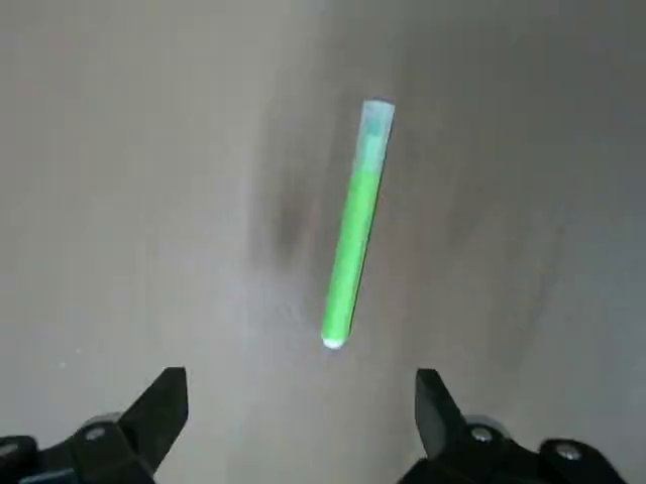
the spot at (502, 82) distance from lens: 0.188 m
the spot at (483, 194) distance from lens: 0.201 m
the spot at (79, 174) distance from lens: 0.224 m
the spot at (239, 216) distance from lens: 0.219 m
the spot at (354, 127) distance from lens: 0.201 m
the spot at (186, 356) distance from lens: 0.244 m
